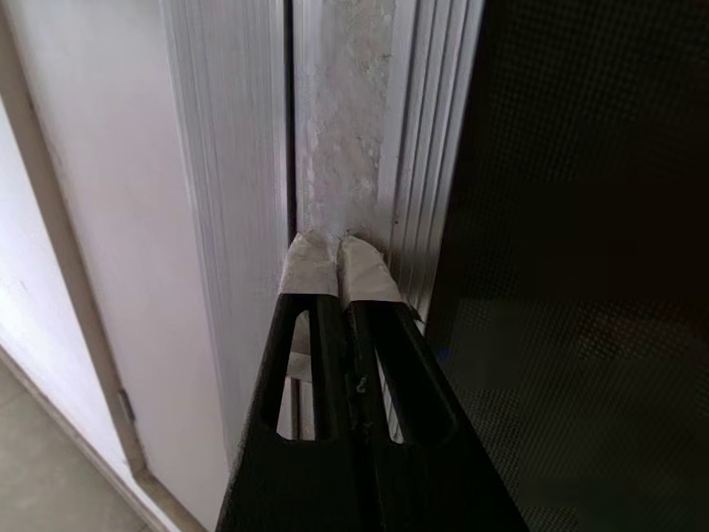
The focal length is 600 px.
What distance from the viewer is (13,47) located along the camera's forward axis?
0.688m

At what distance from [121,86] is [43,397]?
50.76 inches

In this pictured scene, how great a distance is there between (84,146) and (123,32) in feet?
0.700

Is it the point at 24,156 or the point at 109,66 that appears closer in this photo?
the point at 109,66

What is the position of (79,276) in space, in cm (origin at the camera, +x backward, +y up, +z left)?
(-92.0, -1.7, 44.0)

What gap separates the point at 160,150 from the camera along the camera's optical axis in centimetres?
56.8

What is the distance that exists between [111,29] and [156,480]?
1.044m

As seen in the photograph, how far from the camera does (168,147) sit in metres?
0.556

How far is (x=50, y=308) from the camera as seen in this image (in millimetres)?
1044

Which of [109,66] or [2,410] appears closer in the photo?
[109,66]

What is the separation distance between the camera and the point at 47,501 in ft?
4.602

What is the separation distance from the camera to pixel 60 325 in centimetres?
105.3

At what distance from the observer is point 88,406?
1235 millimetres

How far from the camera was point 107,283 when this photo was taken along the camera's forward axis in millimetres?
857

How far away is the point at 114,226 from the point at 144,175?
15.4 centimetres

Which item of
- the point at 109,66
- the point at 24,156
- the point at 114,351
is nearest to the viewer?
the point at 109,66

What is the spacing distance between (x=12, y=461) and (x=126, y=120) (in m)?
1.302

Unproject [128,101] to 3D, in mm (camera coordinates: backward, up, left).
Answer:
(-558, 158, 216)

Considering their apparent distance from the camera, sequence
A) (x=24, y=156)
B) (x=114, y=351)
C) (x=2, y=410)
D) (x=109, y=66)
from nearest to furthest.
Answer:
(x=109, y=66) → (x=24, y=156) → (x=114, y=351) → (x=2, y=410)

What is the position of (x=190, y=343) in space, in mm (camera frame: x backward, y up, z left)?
(-756, -100, 212)

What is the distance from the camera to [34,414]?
1.586 metres

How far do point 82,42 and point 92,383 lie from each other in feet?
2.446
